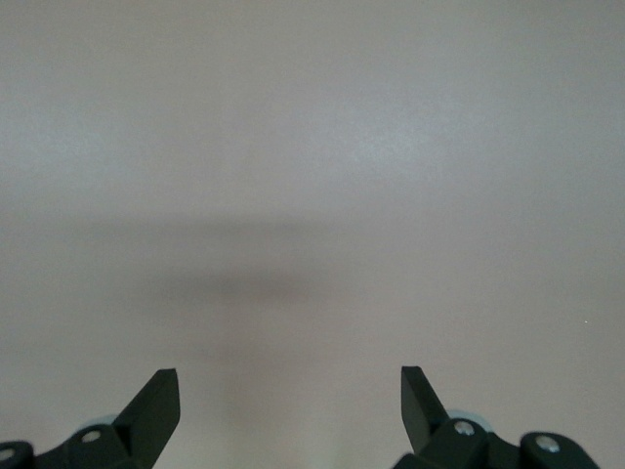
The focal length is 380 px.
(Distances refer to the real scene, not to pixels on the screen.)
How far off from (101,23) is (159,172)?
0.22m

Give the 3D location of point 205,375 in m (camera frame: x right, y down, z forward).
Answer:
(-0.182, 0.232, 0.624)

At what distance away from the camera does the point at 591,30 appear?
0.51 meters

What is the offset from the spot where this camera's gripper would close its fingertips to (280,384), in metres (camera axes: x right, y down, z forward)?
(-0.046, 0.185, 0.459)

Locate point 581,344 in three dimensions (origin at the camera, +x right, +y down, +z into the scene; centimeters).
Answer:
(42.1, 17.1, 59.1)

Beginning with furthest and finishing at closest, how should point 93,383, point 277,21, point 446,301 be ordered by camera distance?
1. point 93,383
2. point 446,301
3. point 277,21

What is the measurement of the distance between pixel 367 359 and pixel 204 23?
0.56m

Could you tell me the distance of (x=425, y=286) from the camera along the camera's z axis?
1.916 ft

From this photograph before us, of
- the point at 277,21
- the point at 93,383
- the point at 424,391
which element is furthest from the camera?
the point at 93,383

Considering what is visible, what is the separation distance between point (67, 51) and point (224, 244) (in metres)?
0.36

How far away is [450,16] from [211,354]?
62.0 centimetres

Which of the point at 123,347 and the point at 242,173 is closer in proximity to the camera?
the point at 242,173

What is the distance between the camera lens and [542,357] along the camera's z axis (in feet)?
1.96

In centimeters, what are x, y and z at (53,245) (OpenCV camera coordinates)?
(-41.5, 1.5, 59.3)

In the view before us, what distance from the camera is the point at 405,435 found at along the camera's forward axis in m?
0.63

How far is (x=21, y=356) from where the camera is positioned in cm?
62.8

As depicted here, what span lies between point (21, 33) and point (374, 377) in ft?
2.42

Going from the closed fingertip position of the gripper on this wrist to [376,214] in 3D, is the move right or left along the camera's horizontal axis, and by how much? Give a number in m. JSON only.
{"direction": "right", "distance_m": 0.103}

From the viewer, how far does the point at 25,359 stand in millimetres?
629

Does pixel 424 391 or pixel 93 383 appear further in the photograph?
pixel 93 383

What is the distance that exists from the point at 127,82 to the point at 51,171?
0.598 feet

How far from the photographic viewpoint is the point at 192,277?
595 mm

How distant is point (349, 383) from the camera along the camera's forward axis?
0.62m

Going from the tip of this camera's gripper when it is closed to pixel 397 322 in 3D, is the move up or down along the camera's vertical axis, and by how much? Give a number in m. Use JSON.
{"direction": "down", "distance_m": 0.077}

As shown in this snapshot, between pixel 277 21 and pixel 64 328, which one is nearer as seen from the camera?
pixel 277 21

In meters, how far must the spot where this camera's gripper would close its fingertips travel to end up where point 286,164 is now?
0.43

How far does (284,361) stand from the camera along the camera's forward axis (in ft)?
2.02
